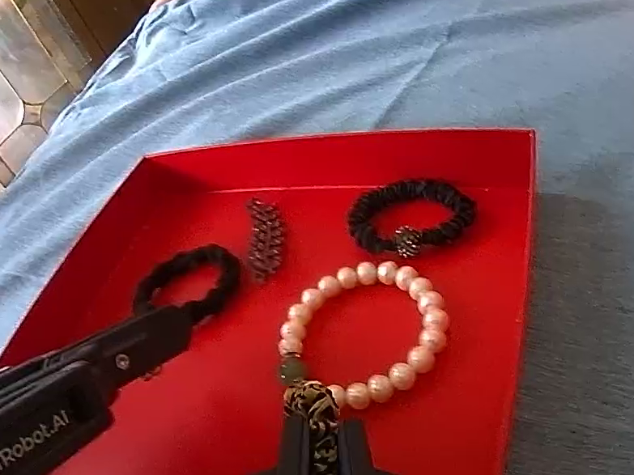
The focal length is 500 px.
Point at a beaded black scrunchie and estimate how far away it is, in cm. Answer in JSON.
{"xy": [406, 239], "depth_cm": 21.1}
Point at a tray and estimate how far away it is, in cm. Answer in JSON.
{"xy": [200, 426], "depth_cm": 19.6}
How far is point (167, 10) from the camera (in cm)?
61.2
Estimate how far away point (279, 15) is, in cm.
43.2
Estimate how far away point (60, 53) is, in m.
0.835
